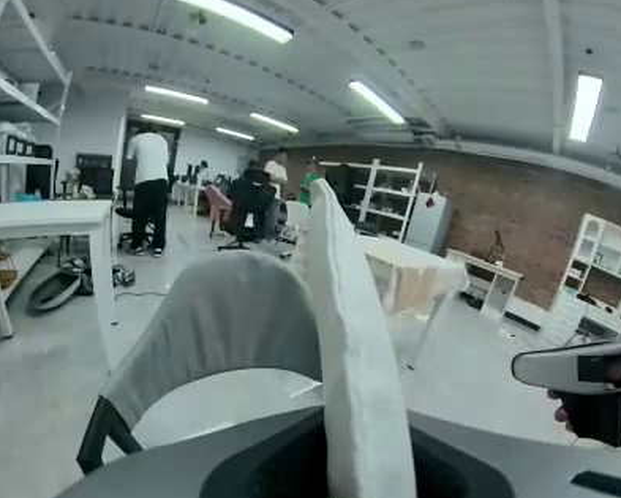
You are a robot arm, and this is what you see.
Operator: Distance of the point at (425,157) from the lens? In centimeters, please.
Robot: 447.5 cm.
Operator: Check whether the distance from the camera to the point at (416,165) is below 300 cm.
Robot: No.
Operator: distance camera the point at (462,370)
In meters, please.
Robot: 1.575 m.
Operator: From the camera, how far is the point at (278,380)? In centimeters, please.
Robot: 123.1 cm.
